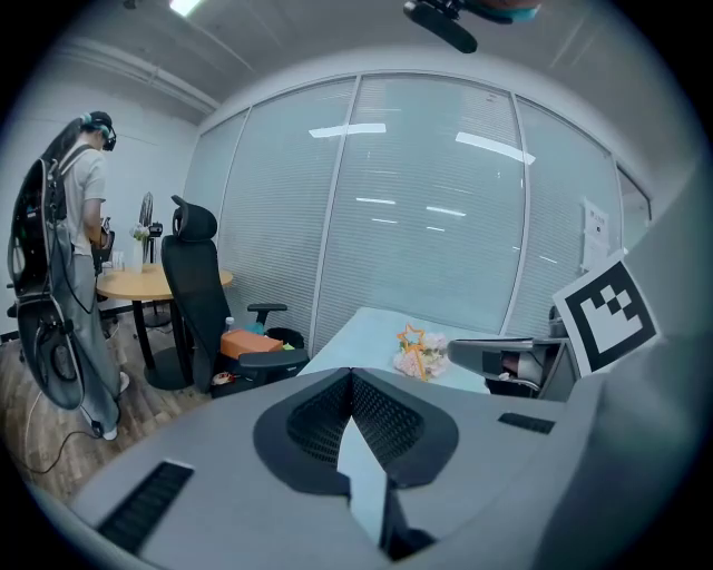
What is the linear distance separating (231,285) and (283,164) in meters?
1.062

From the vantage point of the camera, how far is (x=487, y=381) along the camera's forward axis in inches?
6.01

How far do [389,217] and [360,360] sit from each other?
735 mm

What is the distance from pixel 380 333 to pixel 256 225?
3.761ft

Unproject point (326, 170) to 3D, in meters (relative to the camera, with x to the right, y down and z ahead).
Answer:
(-0.178, -0.711, 0.916)

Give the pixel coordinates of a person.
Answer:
(78,279)

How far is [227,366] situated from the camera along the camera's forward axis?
23.54 inches

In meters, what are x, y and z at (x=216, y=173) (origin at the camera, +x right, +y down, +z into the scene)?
(-1.389, -1.126, 1.205)

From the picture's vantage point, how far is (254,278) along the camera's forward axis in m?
1.162

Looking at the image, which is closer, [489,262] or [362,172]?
[489,262]

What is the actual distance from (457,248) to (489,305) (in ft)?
1.181

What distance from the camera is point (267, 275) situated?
1121 millimetres

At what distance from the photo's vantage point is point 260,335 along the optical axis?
705 millimetres

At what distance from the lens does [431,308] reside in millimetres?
857

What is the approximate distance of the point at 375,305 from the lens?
937mm

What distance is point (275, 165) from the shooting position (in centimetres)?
101.1

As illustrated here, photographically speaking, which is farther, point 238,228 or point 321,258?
point 238,228

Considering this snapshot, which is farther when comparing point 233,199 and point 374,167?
point 233,199
